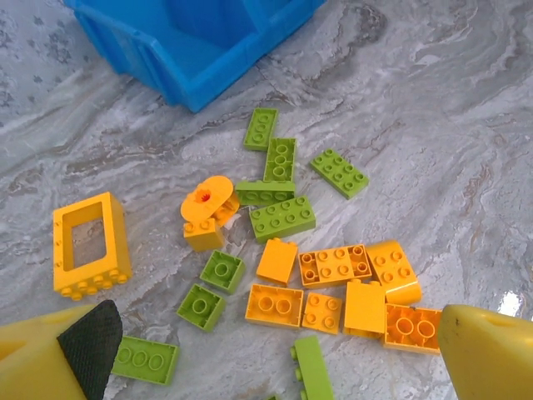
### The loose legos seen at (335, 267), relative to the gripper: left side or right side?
right

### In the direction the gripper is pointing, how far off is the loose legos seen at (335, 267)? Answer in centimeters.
18.0 centimeters

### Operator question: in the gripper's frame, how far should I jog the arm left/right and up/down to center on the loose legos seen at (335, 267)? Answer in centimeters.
right 5.7 centimeters; down 11.6 centimeters

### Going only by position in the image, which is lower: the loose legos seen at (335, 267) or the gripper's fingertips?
the gripper's fingertips

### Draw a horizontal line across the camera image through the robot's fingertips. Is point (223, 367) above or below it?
below

